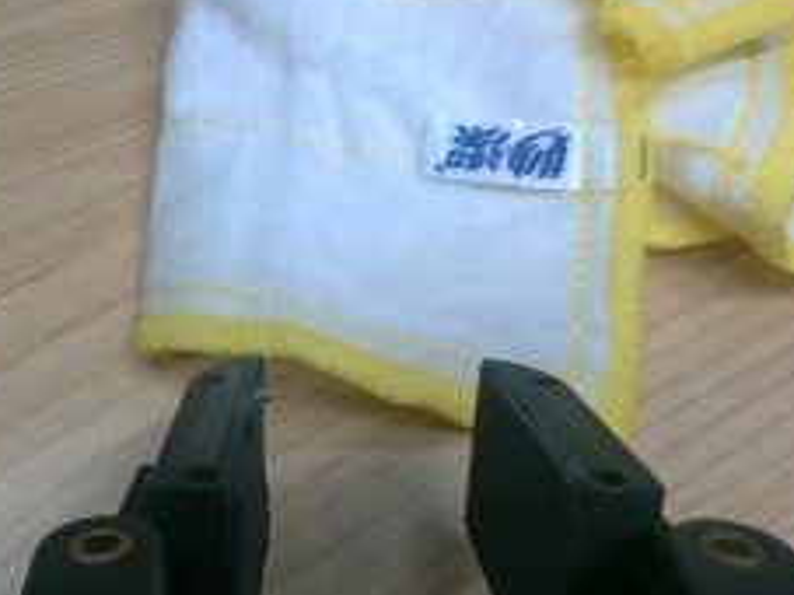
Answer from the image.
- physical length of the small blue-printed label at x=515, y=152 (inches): 1.1
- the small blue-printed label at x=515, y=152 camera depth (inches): 5.3
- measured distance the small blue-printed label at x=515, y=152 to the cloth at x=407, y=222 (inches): 1.0
